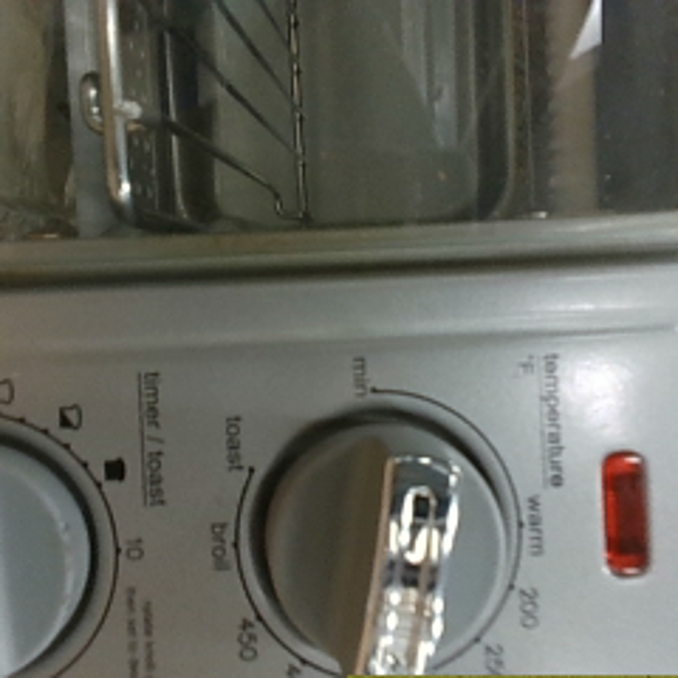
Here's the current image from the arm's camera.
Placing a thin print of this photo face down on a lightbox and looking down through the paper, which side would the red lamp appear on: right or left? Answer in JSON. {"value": "left"}
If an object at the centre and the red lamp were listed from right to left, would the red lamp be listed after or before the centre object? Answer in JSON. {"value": "before"}
